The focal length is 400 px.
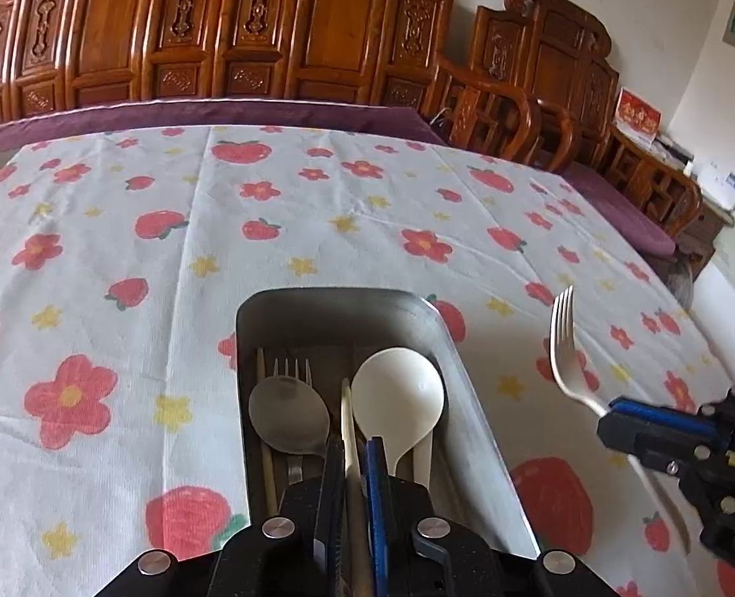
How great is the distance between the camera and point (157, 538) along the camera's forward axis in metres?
0.15

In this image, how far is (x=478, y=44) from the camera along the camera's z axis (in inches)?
45.08

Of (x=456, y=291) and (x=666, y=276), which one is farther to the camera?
(x=666, y=276)

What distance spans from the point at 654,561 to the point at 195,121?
1.10m

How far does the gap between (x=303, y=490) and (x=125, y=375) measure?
189mm

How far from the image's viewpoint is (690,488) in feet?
0.33

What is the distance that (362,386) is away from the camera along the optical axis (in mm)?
231

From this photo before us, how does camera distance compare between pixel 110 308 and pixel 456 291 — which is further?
pixel 456 291

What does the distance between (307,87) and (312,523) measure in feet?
4.12

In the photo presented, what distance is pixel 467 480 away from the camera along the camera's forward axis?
202 mm

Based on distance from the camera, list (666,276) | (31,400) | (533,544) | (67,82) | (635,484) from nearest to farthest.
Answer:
(533,544)
(31,400)
(635,484)
(67,82)
(666,276)

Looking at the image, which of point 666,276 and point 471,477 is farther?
point 666,276

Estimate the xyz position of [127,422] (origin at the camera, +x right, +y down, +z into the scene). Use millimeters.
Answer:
(-142, 69, 198)

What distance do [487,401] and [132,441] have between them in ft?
0.78

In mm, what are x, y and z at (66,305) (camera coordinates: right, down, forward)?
(-231, -2, 247)

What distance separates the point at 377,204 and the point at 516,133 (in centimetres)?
53.2

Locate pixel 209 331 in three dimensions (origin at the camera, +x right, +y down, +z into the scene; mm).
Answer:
(-109, 21, 262)

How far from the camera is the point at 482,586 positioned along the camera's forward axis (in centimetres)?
5.6

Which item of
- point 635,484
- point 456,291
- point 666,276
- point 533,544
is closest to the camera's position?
point 533,544

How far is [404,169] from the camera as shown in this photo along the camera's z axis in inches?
21.49

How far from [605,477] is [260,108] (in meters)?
1.08

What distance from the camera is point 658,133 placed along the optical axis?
1.42 m

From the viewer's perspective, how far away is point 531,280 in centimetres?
41.1
